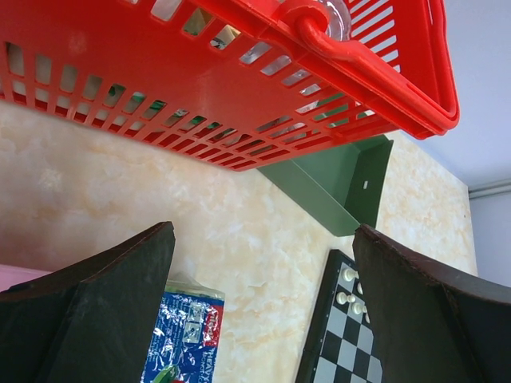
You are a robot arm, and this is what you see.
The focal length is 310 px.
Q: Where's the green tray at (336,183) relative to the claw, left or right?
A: right
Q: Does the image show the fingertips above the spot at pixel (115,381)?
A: yep
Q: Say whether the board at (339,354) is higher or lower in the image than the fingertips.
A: lower
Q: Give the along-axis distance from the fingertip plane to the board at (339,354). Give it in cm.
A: around 1.7 centimetres
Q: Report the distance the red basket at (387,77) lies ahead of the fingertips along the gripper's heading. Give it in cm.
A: around 7.0 centimetres
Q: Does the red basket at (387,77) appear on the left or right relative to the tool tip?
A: right
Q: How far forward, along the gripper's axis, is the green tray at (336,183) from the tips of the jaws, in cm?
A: around 25.5 centimetres
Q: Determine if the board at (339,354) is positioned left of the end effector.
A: nope
